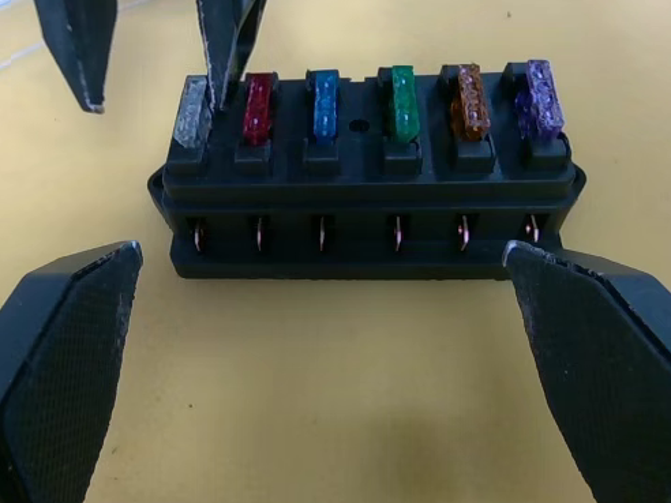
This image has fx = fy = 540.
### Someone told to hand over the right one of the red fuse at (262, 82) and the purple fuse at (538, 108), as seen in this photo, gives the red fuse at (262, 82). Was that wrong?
yes

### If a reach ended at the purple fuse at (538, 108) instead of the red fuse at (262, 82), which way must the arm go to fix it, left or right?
left

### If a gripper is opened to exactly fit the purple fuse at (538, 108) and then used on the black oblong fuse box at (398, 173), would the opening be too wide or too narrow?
too narrow

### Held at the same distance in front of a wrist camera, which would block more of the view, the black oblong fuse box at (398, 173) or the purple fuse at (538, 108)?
the black oblong fuse box

